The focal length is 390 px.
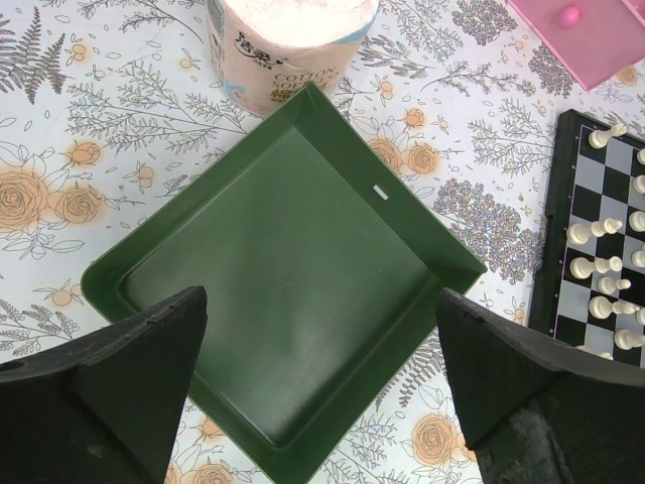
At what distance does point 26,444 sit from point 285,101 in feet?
0.808

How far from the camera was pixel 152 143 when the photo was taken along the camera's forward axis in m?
0.302

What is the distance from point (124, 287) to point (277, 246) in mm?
114

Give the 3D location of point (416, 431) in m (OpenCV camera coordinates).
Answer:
(0.075, 0.149, 0.315)

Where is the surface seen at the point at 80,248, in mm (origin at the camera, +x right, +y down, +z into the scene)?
(-174, 2, 278)

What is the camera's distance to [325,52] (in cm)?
24.1

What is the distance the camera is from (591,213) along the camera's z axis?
36.9 cm

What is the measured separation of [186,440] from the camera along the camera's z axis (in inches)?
10.84

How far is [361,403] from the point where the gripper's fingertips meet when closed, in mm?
140

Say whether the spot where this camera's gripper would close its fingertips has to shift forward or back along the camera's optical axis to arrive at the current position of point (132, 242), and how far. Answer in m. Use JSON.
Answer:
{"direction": "forward", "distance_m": 0.098}

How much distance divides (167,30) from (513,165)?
33.2 centimetres

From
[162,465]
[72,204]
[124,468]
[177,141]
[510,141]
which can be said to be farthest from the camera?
[510,141]

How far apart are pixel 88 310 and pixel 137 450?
0.215 m

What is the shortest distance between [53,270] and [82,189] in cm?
6.2

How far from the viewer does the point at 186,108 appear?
312 millimetres

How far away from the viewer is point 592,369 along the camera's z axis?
7.2cm

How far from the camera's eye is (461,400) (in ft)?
0.395

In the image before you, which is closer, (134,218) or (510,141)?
(134,218)

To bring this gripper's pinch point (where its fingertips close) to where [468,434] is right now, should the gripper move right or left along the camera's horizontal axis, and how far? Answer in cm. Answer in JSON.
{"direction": "right", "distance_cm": 4.4}

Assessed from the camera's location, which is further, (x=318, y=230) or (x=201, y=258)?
(x=318, y=230)

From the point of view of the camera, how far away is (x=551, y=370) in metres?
0.074

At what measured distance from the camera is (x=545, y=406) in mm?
75

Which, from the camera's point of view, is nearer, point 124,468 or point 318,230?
point 124,468

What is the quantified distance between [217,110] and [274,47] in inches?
4.24

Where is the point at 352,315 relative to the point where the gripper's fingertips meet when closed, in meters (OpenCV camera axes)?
(0.025, 0.036, 0.166)

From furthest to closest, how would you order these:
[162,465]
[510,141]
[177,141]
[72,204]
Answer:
1. [510,141]
2. [177,141]
3. [72,204]
4. [162,465]

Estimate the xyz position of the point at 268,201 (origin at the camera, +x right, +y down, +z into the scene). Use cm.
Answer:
(-4.4, -3.5, 31.3)
